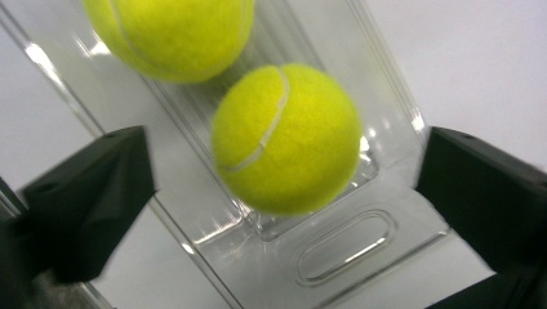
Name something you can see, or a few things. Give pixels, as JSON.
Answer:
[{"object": "clear plastic tray", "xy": [342, 249]}]

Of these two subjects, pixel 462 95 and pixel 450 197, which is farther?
pixel 462 95

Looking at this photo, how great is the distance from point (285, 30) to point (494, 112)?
145 millimetres

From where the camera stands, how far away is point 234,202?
0.183m

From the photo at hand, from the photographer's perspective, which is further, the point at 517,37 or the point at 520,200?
the point at 517,37

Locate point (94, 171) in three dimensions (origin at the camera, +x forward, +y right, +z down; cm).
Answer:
(6.6, -4.3, 0.4)

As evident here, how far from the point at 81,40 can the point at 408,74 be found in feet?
0.633

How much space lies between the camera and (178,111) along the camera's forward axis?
0.169m

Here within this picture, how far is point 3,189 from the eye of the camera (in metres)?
0.171

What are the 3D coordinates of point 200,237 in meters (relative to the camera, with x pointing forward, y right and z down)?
(0.187, -0.049, 0.056)

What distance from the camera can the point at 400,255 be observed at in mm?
200

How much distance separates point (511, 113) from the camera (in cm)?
18.1

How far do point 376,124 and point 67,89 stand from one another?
0.187 m

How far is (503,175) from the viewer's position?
65 millimetres

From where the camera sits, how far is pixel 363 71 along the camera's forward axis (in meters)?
0.170

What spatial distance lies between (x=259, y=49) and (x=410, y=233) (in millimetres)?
160

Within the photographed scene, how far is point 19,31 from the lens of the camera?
156mm

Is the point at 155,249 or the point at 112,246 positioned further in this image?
the point at 155,249
